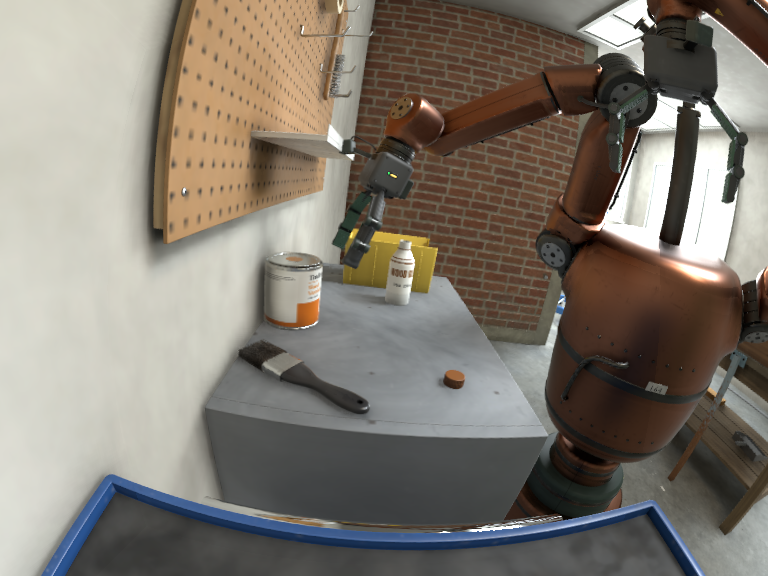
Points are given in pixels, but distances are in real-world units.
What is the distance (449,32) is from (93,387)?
9.487ft

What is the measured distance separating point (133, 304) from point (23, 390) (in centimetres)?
12.7

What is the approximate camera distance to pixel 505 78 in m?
2.243

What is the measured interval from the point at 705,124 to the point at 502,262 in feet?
10.761

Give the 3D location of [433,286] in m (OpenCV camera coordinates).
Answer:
(0.142, -0.004, 1.004)

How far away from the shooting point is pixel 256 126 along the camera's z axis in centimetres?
39.6

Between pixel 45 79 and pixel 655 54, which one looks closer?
pixel 45 79

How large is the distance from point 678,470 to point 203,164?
2287 millimetres

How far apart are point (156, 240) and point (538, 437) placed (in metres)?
0.493

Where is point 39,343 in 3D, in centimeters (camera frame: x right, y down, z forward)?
(-19.6, 3.2, 13.0)

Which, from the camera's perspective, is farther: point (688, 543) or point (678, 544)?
point (688, 543)

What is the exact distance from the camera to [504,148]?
2416 millimetres

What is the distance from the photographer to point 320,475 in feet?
1.369

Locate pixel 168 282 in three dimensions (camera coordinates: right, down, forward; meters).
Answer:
(-0.203, -0.005, 0.289)

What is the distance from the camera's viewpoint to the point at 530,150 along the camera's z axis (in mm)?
2409

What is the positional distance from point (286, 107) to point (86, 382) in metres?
0.495

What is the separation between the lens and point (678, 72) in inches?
9.53

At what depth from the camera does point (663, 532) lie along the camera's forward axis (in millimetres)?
180

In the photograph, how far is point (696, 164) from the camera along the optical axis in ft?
9.826

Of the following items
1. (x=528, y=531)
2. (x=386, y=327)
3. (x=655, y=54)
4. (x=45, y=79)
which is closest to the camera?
(x=45, y=79)

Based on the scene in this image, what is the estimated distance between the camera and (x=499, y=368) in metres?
0.582

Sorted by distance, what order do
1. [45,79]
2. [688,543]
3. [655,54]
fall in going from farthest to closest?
[688,543]
[655,54]
[45,79]

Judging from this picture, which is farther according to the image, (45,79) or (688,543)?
(688,543)
